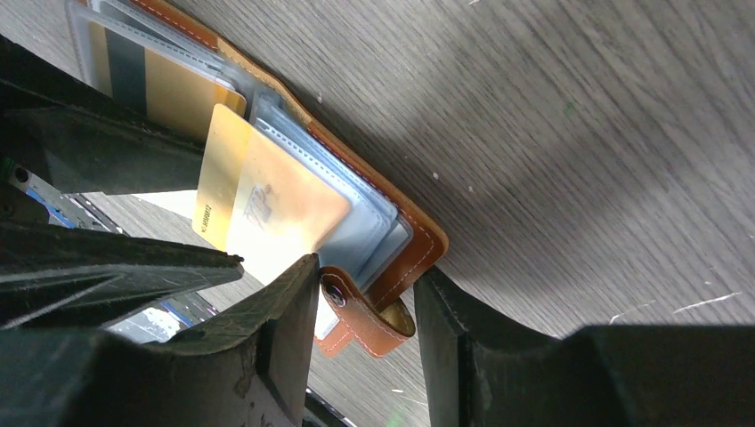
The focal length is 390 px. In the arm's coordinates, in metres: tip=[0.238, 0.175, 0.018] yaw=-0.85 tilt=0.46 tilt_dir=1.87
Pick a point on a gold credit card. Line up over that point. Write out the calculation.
Gold credit card: at (268, 211)
Spot straight below the gripper: (365, 264)
Error right in the image ≈ -0.037 m
Error up in the image ≈ 0.020 m
Image right, in the arm's axes = (cos(yaw), sin(yaw)) = (cos(-0.85), sin(-0.85)) = (0.660, -0.751)
Image up, in the arm's axes = (-sin(yaw), cos(yaw)) = (0.751, 0.660)
Move = error right * image right + error up * image up = -0.037 * (0.660, -0.751) + 0.020 * (0.751, 0.660) = (-0.009, 0.041) m
Goal = tip + move = (0.238, 0.175) + (-0.009, 0.041) = (0.229, 0.216) m
Length of the move = sqrt((-0.009)^2 + 0.041^2) = 0.042 m
Lined up before moving (within 0.02 m)? 0.042 >= 0.02, so no
